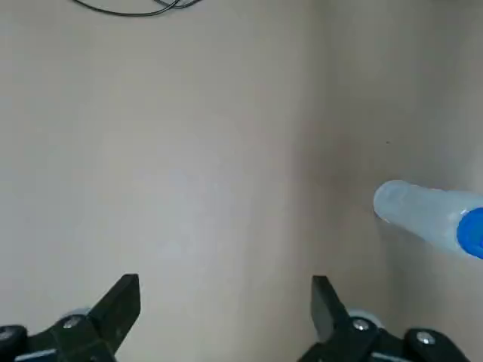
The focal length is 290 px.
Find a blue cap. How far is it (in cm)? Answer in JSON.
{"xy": [470, 226], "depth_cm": 35.0}
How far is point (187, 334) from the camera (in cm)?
62.3
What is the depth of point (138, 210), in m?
0.60
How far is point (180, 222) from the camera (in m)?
0.60
